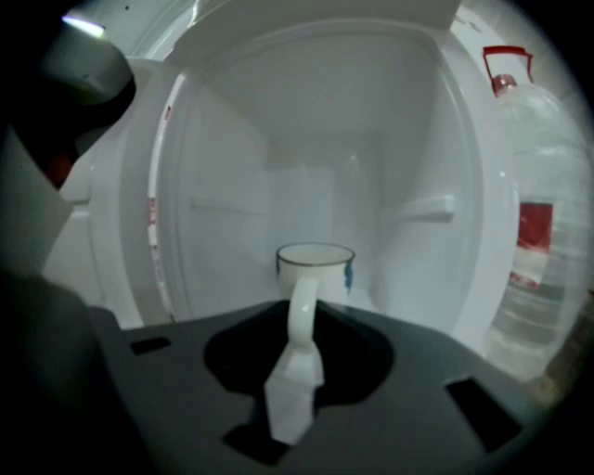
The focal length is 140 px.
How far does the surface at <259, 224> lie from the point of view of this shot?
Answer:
approx. 9.1 inches
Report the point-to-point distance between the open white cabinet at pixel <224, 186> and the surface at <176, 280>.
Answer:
approx. 4.8 inches
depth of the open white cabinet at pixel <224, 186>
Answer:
approx. 6.4 inches
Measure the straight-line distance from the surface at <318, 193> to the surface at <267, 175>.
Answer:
approx. 3.8 inches
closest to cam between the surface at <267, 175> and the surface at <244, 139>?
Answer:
the surface at <244, 139>
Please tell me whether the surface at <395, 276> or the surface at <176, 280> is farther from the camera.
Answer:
the surface at <395, 276>
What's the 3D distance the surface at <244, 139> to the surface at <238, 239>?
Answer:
approx. 6.0 inches
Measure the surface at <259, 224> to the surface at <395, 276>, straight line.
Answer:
approx. 8.9 inches
